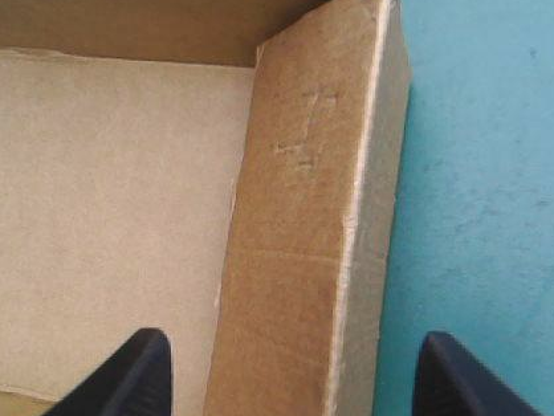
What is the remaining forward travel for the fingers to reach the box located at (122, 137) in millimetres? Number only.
223
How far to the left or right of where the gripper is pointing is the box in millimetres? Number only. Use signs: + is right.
-85
